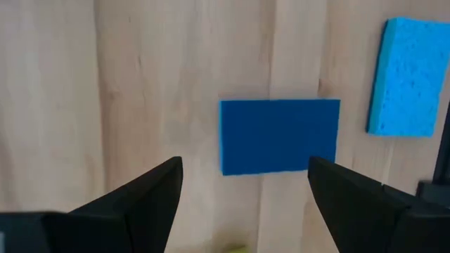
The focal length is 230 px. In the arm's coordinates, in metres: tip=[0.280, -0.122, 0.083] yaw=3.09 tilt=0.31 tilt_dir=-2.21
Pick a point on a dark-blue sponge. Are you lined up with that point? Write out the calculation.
Dark-blue sponge: at (279, 135)
Going straight down, the gripper lands at: (222, 142)
Gap right in the image ≈ 0.051 m
Gap up in the image ≈ 0.004 m
Image right, in the arm's axes = (cos(yaw), sin(yaw)) = (cos(3.09), sin(3.09)) = (-0.999, 0.052)
Image up, in the arm's axes = (-sin(yaw), cos(yaw)) = (-0.052, -0.999)
Move = gap right × image right + gap up × image up = 0.051 × (-0.999, 0.052) + 0.004 × (-0.052, -0.999) = (-0.051, -0.001) m
Target = tip + move = (0.280, -0.122) + (-0.051, -0.001) = (0.229, -0.123) m
Distance to move = √((-0.051)² + (-0.001)²) = 0.051 m
Lined up (within 0.02 m)? 0.051 ≥ 0.02, so no
